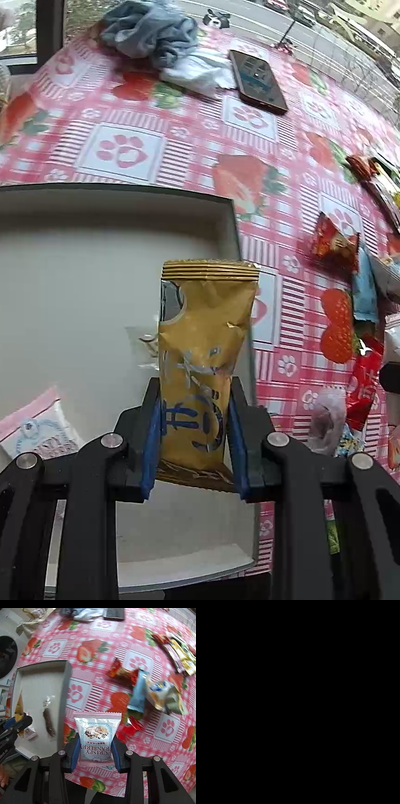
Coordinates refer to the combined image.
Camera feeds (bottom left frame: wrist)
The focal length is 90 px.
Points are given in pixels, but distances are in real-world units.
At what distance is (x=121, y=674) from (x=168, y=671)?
14.9 cm

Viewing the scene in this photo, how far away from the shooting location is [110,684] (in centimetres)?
20.5

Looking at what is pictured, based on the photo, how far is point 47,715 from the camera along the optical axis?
0.659ft

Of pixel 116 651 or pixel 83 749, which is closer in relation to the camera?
pixel 83 749

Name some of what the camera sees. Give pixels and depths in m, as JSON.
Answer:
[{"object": "blue packet", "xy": [138, 692], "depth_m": 0.183}, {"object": "dark snack stick", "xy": [48, 719], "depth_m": 0.202}, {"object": "tray", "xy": [66, 680], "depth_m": 0.200}, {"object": "white Crispy Cranberry packet", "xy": [97, 733], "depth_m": 0.102}, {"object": "red wrapper", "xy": [131, 727], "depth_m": 0.185}]

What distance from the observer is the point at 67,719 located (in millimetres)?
217

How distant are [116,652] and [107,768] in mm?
297

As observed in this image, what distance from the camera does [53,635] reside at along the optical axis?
23.2cm

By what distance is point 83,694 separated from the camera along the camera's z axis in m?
0.213

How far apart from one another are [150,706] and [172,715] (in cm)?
7.4

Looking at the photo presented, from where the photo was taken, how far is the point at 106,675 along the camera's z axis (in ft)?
0.678

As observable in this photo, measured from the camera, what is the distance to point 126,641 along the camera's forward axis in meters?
0.201

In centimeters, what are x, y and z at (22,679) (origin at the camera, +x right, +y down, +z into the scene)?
(-26.5, -9.7, 23.7)

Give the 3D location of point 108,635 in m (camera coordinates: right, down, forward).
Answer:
(0.031, -0.201, 0.208)

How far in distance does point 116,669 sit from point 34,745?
0.316 metres

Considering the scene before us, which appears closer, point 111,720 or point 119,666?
point 111,720

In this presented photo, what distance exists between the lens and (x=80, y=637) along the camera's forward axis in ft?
0.716

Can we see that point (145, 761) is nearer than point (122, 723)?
Yes
